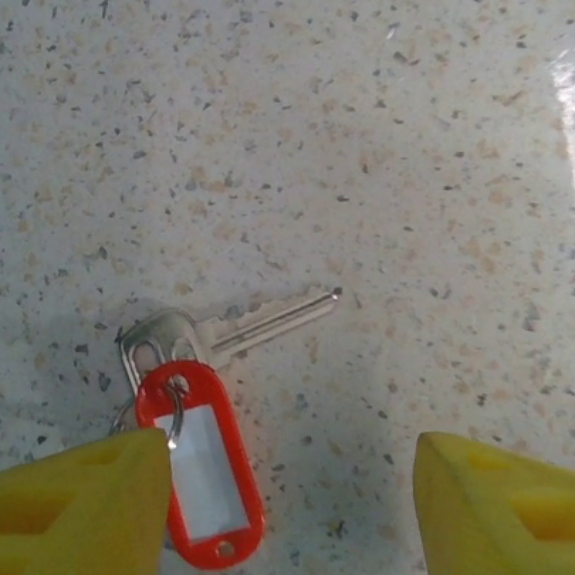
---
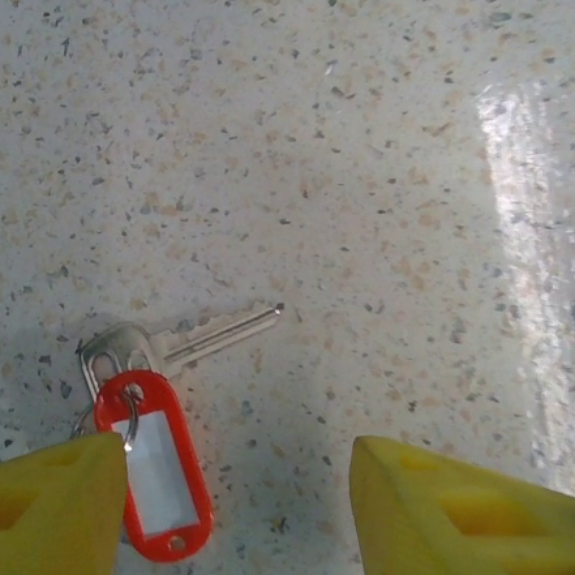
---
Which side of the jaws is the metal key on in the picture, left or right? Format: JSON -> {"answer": "left"}
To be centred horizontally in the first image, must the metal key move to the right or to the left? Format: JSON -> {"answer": "right"}
